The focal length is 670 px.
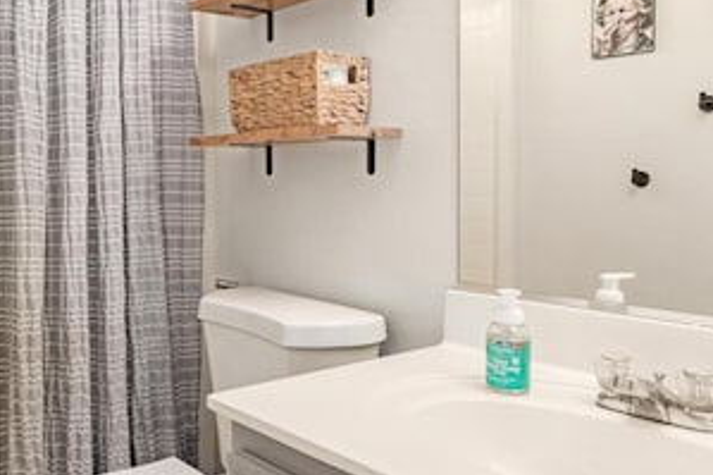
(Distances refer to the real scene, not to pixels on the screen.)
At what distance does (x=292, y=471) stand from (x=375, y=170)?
0.76 meters

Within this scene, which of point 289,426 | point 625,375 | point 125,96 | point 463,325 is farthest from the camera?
point 125,96

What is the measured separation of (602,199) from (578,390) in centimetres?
32

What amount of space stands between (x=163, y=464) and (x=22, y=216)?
66cm

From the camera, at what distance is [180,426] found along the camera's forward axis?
181 cm

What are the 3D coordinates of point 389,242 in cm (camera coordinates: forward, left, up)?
(149, -6, -1)

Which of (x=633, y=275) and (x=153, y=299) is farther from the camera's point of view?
(x=153, y=299)

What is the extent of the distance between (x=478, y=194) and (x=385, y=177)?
0.22m

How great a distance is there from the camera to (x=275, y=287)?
1.75m

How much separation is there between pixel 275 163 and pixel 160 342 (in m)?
0.56

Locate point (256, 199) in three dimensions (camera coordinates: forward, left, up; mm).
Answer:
(1799, 279, 104)

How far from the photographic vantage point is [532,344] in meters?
1.25

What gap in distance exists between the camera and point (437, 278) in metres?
1.41

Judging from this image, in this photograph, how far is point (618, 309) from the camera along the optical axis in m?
1.18

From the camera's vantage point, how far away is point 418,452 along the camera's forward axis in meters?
0.83

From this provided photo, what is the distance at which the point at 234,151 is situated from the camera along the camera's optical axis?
1866 millimetres

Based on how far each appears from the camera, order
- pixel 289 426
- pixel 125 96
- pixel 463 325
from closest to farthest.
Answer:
pixel 289 426, pixel 463 325, pixel 125 96

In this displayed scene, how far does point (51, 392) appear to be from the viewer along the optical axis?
1.57 metres

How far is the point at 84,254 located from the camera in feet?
5.10

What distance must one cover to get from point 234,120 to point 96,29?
0.43 meters

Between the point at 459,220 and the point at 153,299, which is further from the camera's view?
the point at 153,299

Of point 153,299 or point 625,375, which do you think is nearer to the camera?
point 625,375

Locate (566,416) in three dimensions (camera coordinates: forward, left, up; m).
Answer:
(1.03, -0.28, -0.24)
